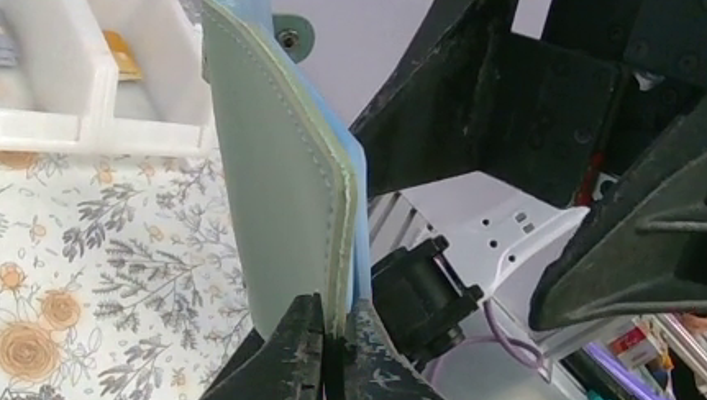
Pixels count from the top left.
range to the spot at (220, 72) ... 15.2 cm
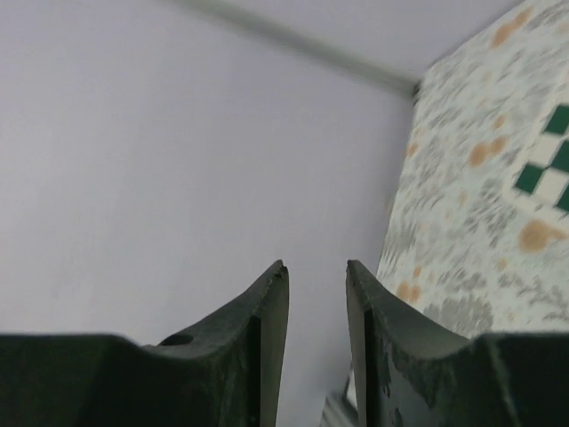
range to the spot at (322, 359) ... 84.2 cm
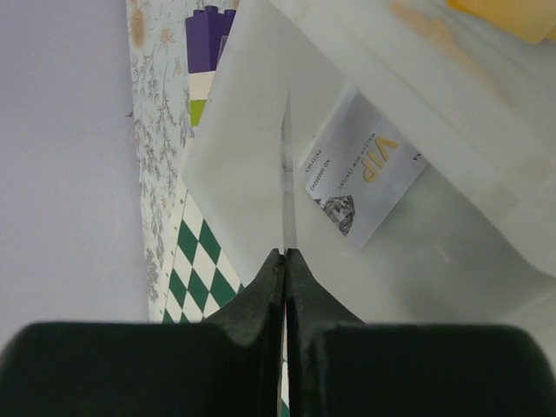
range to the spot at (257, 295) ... 9.8 cm
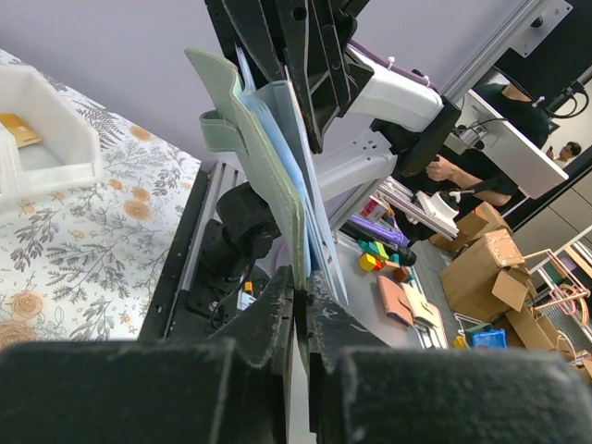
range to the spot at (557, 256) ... 395.6 cm
